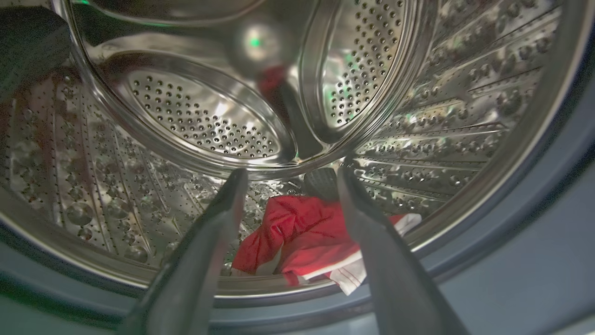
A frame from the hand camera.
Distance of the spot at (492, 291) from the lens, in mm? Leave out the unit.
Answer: 151
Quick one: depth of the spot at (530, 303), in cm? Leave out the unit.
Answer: 13.1
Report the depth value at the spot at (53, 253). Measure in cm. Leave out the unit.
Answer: 12.4
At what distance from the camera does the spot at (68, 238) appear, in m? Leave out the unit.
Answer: 0.139
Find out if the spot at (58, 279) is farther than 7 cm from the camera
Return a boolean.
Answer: True
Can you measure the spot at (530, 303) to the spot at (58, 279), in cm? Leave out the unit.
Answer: 28.2
